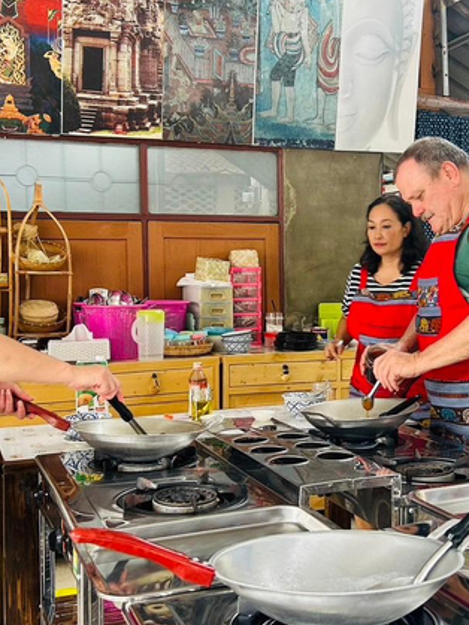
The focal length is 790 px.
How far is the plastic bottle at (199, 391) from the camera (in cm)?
277.7
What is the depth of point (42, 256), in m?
4.664
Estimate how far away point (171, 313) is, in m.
5.148
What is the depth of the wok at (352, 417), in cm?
212.7
